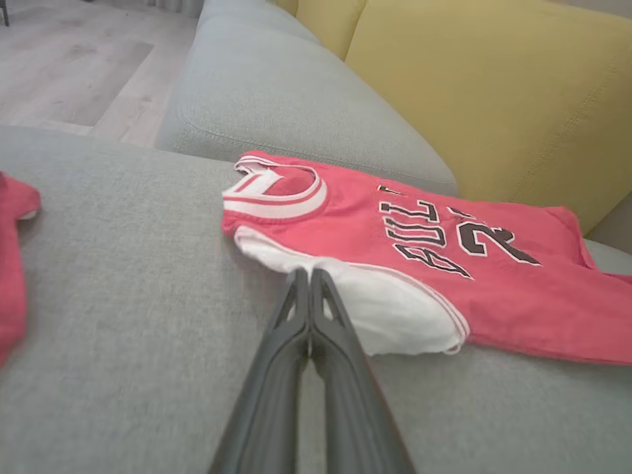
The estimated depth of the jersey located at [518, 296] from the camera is 252 mm.
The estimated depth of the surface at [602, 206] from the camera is 658 mm.
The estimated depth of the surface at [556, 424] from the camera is 191 mm.
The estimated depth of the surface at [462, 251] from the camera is 290 mm.
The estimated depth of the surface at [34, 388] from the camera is 125 mm.
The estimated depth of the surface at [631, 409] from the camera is 222 mm.
